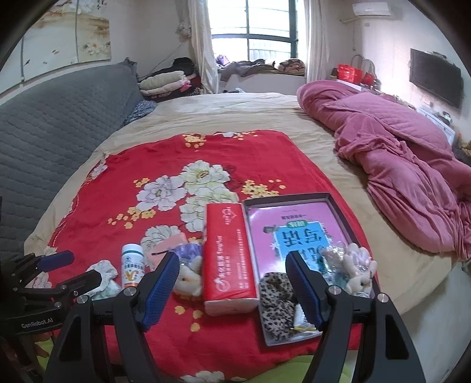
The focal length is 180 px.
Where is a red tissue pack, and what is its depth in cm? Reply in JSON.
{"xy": [229, 287], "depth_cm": 21.6}
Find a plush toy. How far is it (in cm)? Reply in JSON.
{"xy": [358, 264], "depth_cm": 24.3}
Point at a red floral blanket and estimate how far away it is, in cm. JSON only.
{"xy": [147, 193], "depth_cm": 49.0}
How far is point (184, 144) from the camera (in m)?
0.65
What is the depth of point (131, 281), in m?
0.26
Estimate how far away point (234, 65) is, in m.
2.18
